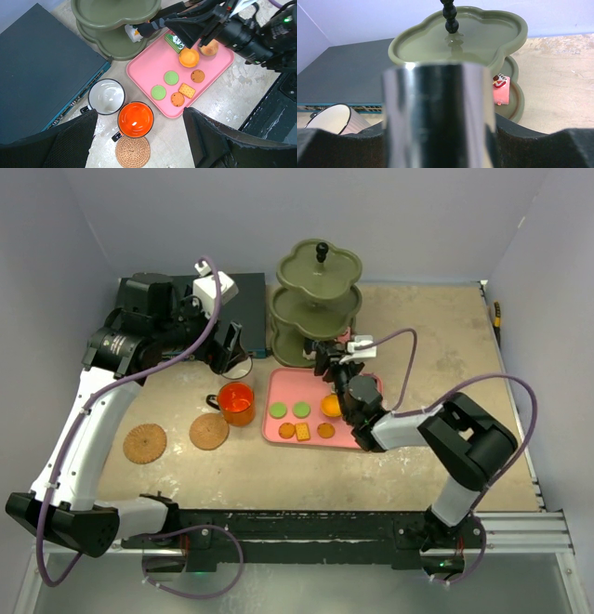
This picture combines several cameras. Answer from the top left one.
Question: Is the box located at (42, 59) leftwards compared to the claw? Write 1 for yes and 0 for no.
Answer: 1

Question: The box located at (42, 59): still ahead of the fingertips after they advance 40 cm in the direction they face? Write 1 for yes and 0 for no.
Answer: 0

